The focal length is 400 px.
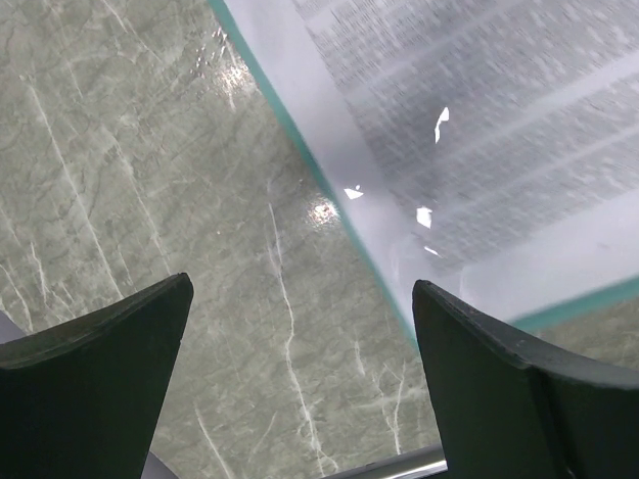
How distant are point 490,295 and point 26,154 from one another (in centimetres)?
26.2

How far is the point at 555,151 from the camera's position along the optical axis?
7.19 inches

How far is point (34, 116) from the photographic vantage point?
7.90 inches

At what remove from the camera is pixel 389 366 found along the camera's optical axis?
248 millimetres

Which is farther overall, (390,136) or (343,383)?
(343,383)

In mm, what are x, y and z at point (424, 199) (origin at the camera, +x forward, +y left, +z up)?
(199, -52, 20)

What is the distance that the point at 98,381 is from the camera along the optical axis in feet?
0.291

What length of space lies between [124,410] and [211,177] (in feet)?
0.425

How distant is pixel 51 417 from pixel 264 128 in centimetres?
14.9

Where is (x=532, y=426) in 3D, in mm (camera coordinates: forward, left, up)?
(68, -36, -32)

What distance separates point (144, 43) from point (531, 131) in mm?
180

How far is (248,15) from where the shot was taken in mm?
171

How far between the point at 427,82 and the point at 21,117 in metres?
0.202

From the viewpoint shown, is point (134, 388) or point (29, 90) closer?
point (134, 388)

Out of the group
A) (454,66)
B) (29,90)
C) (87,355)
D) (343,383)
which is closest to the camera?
(87,355)

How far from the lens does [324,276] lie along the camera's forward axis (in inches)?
8.84

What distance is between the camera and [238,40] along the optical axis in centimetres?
17.6

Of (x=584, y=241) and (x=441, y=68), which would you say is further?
(x=584, y=241)

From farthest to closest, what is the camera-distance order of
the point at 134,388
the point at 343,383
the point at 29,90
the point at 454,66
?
1. the point at 343,383
2. the point at 29,90
3. the point at 454,66
4. the point at 134,388

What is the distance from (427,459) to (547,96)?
0.244 metres

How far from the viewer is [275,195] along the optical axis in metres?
0.207

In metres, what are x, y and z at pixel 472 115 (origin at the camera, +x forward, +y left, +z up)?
(0.180, -0.069, 0.056)

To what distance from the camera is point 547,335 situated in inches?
8.93
